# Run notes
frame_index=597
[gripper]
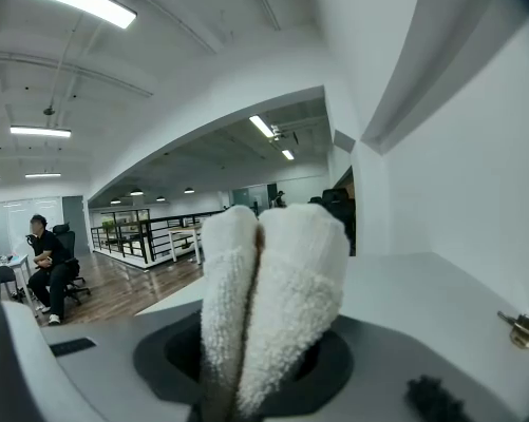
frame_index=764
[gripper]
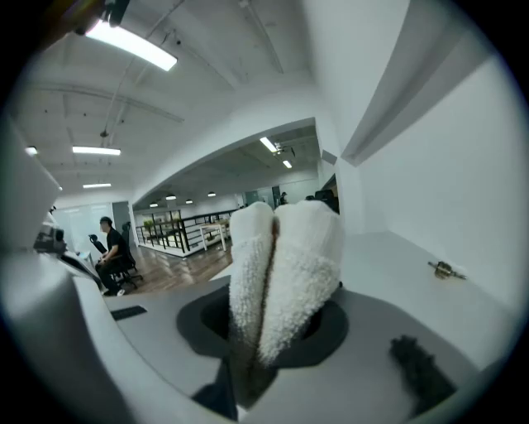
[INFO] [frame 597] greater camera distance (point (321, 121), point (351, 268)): point (321, 121)
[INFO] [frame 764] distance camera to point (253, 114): 1.69 m
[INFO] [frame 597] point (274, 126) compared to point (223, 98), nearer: point (223, 98)
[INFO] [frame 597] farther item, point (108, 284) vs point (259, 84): point (108, 284)
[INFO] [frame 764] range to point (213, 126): 2.02 m
